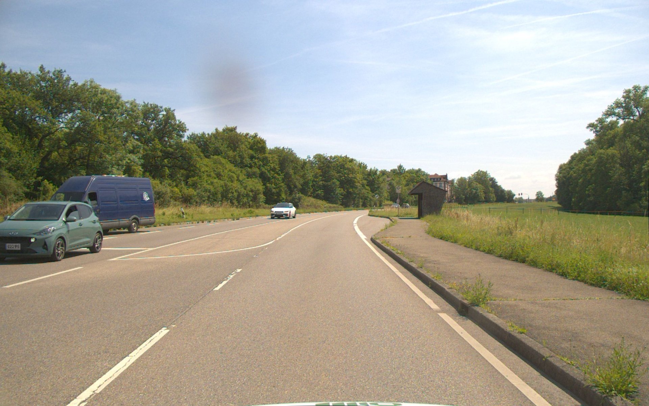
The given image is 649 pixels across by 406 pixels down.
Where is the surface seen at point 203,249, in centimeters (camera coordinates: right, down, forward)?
(-412, 156, 1778)

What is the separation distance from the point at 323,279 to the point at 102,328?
198 inches

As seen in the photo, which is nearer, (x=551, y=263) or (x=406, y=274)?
(x=551, y=263)

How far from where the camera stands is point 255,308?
7.99m

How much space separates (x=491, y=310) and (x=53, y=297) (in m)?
6.68

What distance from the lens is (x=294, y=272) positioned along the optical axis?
1202cm

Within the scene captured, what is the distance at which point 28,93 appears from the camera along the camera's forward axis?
47.1m

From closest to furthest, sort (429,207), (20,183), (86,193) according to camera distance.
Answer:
1. (86,193)
2. (20,183)
3. (429,207)

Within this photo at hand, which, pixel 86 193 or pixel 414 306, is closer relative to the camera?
pixel 414 306

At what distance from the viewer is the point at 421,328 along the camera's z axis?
6763mm

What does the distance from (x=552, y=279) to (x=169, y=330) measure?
6.41 metres

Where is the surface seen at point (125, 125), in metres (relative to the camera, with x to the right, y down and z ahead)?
(-19.74, -6.82, 52.70)

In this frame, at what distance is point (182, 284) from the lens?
10323mm

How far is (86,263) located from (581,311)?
1166 cm

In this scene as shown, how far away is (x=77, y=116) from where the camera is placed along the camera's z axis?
5435cm

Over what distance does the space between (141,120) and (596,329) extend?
51812 millimetres

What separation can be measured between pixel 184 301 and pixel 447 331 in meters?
4.14

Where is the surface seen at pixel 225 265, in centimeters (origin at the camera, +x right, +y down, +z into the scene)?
(-256, 153, 1341)

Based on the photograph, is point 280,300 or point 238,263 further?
point 238,263

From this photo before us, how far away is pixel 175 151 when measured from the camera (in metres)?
62.3

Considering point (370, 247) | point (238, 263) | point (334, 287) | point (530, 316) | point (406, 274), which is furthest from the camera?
point (370, 247)

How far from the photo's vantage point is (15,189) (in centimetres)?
3901

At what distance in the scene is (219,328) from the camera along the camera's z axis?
6609 millimetres
